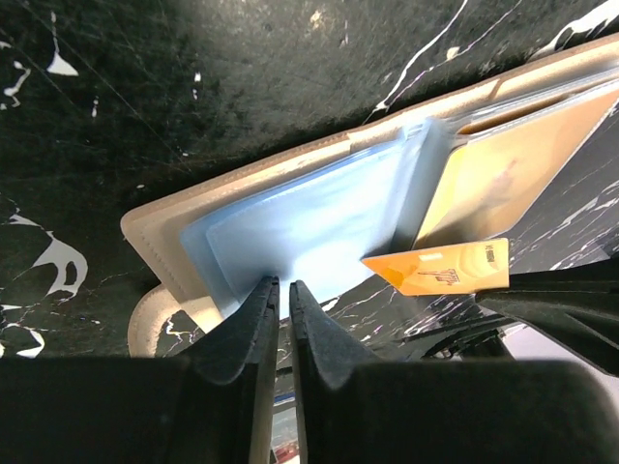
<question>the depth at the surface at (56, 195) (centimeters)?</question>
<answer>It's 8.3 centimeters away.</answer>
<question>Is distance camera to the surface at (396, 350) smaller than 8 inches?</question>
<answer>no</answer>
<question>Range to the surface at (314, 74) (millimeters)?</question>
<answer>The depth is 88 millimeters.</answer>
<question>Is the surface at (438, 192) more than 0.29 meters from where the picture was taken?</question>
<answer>no</answer>
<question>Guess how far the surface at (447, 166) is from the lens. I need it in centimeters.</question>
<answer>Roughly 11.8 centimeters from the viewpoint.</answer>
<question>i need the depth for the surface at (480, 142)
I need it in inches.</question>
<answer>Looks like 4.5 inches.</answer>
